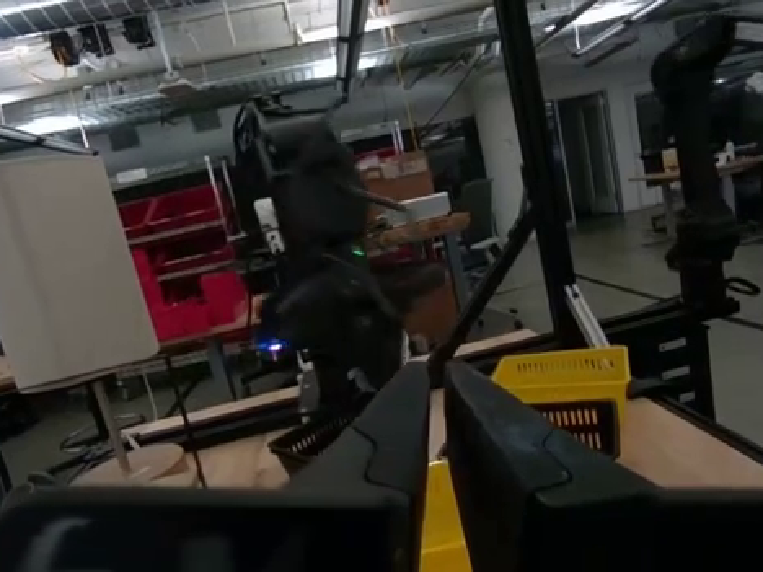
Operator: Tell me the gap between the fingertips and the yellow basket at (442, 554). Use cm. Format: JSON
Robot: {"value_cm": 37.7}
